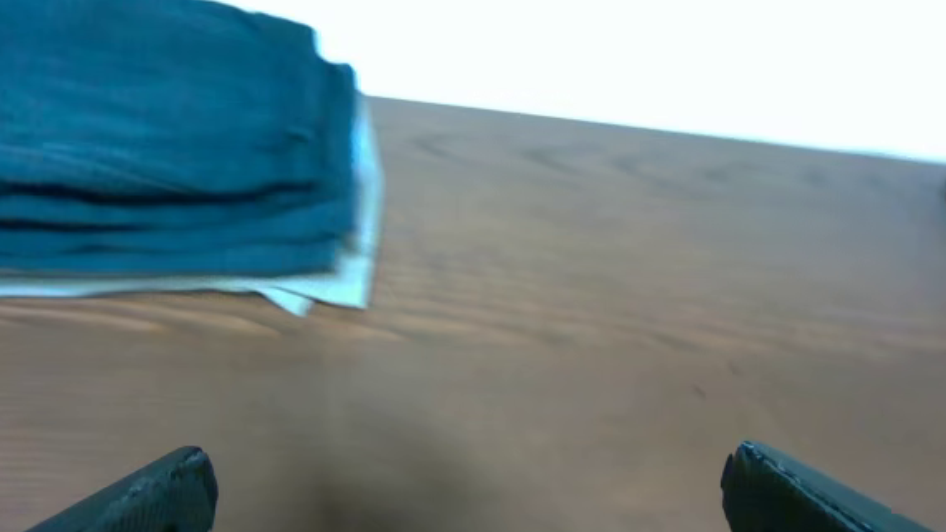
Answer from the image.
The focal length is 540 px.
**In which lateral direction, left or right, does the navy fabric at [144, 106] sit relative to the gripper?**
left

**What forward advance puts the fingertips level with the navy fabric at [144, 106]?**
26.4 centimeters

**In image space from the wrist cam, does the gripper go up or down toward the navy fabric at [144, 106]?**
up

